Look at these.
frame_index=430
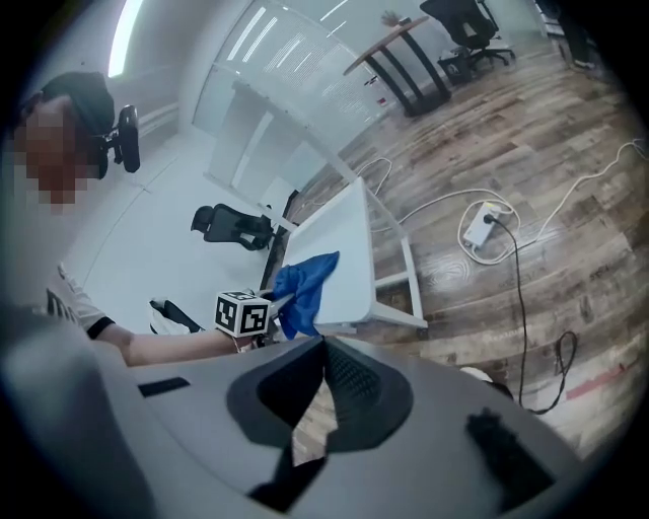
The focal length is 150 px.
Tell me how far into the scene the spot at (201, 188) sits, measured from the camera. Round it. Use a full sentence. The distance between the lens and the spot at (201, 188) is 174 cm.
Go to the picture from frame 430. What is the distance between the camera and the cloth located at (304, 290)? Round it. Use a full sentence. Looking through the camera, the cloth located at (304, 290) is about 37 cm away.
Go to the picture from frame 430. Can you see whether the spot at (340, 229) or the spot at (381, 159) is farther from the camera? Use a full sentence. Of the spot at (340, 229) and the spot at (381, 159), the more remote from the camera is the spot at (381, 159).
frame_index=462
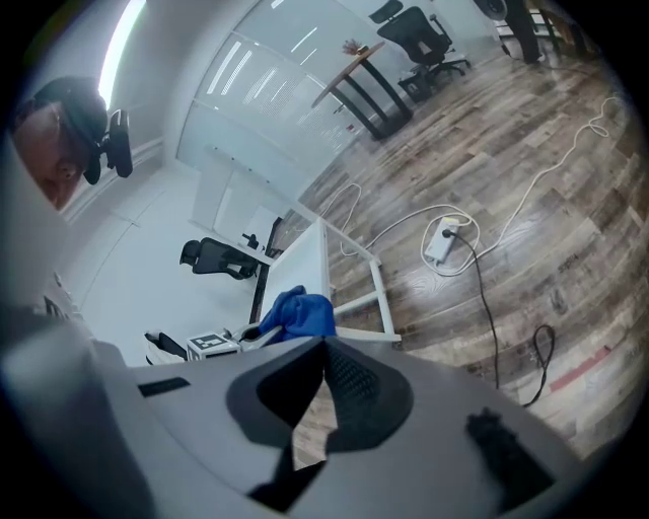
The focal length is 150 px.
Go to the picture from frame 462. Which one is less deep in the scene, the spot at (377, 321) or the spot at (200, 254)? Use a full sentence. The nearer to the camera, of the spot at (377, 321) and the spot at (200, 254), is the spot at (377, 321).
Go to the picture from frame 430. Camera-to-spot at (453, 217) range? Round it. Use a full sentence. The spot at (453, 217) lies at roughly 56 cm from the camera.
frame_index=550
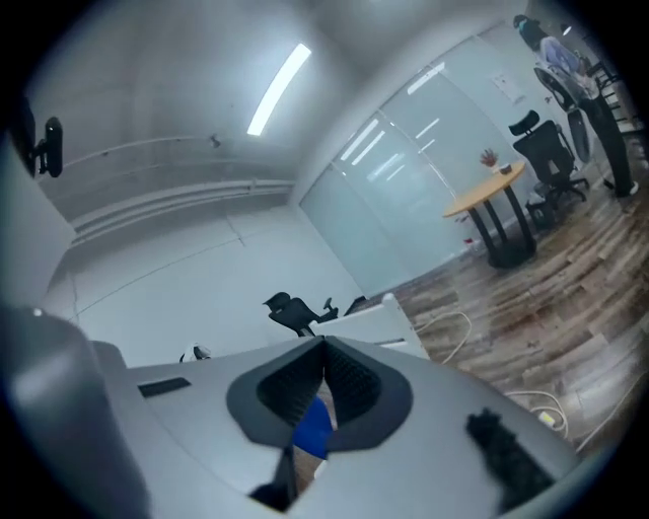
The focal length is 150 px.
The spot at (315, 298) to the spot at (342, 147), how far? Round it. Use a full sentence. Taking depth into account, the spot at (315, 298) and the spot at (342, 147) are 257 cm apart.
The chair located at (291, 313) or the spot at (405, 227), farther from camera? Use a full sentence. Between the chair located at (291, 313) and the spot at (405, 227), the object deeper in the scene is the spot at (405, 227).
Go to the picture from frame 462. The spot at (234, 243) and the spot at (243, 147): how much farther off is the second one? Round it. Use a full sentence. Along the optical axis, the spot at (243, 147) is offset behind the spot at (234, 243) by 129 cm.
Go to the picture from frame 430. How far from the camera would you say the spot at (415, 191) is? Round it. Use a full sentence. In camera coordinates, the spot at (415, 191) has a depth of 78 cm.
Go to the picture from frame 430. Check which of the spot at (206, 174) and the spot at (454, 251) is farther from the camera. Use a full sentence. For the spot at (206, 174) versus the spot at (454, 251), the deeper object is the spot at (454, 251).
